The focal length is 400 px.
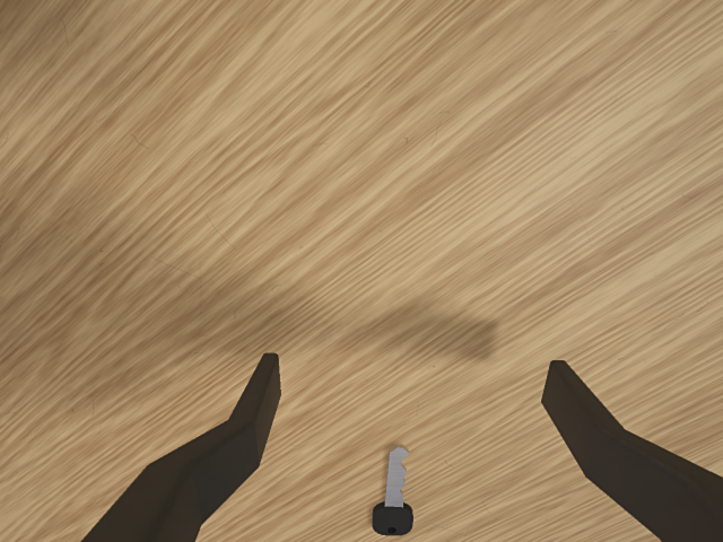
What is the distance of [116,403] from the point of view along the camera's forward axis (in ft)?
0.52

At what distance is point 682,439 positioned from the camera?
16.1 cm

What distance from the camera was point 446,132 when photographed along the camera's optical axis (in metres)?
0.12

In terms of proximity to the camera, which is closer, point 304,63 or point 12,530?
point 304,63

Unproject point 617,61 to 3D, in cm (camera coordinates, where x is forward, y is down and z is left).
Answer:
(11.0, -5.8, -7.1)

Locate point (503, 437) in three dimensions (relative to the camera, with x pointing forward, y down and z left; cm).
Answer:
(16.2, 6.8, -5.8)

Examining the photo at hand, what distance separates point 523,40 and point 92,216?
0.461 ft

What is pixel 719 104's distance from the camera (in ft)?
0.38

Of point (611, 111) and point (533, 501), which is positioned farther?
point (533, 501)

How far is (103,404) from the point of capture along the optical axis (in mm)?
158

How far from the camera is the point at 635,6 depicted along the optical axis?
106mm

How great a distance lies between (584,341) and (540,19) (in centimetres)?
10.5

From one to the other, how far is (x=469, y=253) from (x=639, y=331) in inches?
2.76

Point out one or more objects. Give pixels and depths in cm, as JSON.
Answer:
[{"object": "key", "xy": [393, 507], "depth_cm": 17.4}]

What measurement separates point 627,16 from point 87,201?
166mm

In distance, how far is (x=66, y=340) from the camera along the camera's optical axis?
0.482 ft

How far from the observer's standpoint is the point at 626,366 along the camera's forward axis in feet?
0.49

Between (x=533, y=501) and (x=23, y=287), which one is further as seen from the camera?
(x=533, y=501)
